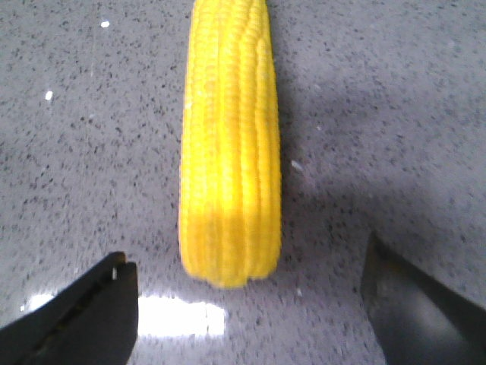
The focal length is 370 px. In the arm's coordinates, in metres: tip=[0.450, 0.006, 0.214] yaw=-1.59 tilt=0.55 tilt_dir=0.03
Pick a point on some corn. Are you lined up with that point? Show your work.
Corn: pixel (230, 163)
Going straight down, the gripper lands at: (253, 266)
Error right in the picture ≈ -0.009 m
Error up in the picture ≈ 0.048 m
Picture right, in the arm's axes = (cos(yaw), sin(yaw)) = (cos(-1.59), sin(-1.59)) = (-0.019, -1.000)
Picture up, in the arm's axes = (-sin(yaw), cos(yaw)) = (1.000, -0.019)
Move = error right × picture right + error up × picture up = -0.009 × (-0.019, -1.000) + 0.048 × (1.000, -0.019) = (0.048, 0.008) m
Target = tip + move = (0.450, 0.006) + (0.048, 0.008) = (0.498, 0.014) m
Length of the move = √(0.048² + 0.008²) = 0.049 m
Lined up (within 0.02 m)? 0.049 ≥ 0.02, so no
